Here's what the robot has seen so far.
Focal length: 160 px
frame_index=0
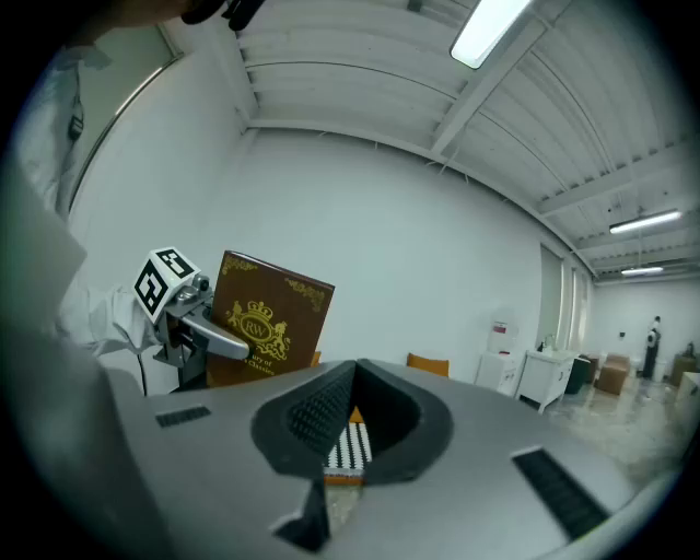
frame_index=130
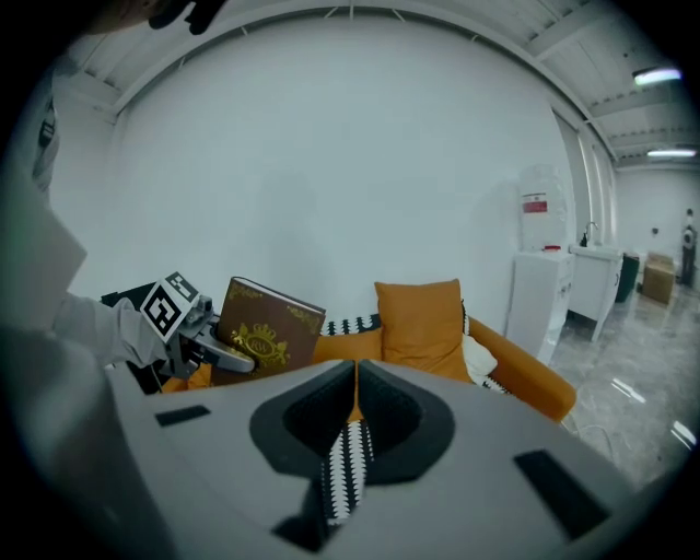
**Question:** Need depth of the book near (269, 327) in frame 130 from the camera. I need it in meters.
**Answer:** 0.22 meters.

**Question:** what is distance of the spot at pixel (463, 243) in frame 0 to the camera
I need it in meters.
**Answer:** That's 1.38 meters.

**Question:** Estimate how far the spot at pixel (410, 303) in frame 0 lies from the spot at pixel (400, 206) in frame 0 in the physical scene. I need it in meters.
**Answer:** The distance is about 0.83 meters.

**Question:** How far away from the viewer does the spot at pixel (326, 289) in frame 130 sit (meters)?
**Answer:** The depth is 0.73 meters.

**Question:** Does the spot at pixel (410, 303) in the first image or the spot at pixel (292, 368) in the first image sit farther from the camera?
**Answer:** The spot at pixel (410, 303) in the first image is more distant.

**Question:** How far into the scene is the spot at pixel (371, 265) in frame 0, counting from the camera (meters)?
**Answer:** Looks like 1.27 meters.

